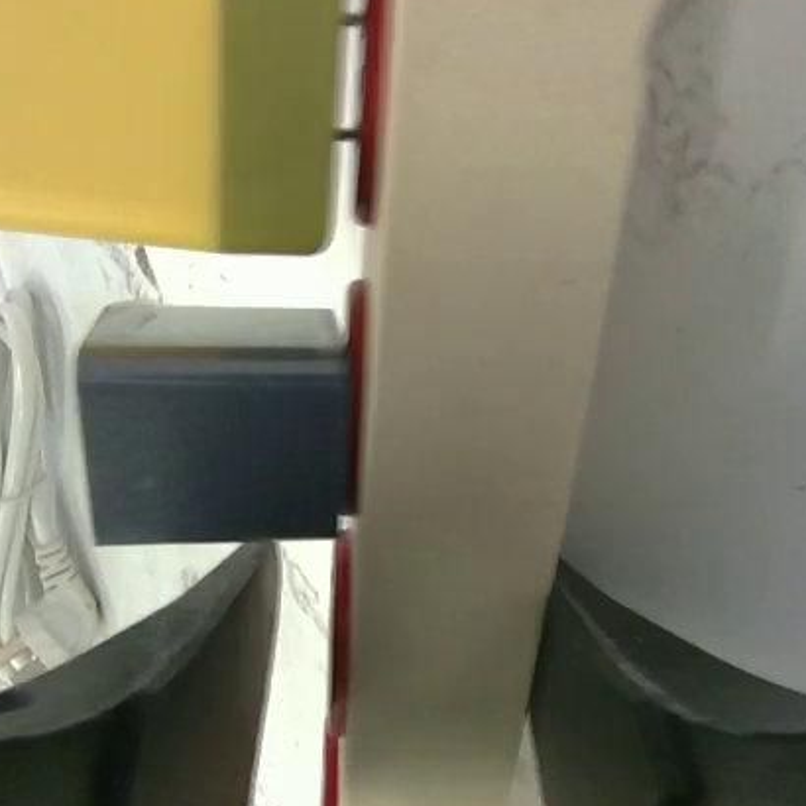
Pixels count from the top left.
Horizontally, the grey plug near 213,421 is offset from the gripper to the left.
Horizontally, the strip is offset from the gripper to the right.
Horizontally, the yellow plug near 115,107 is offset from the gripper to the left.
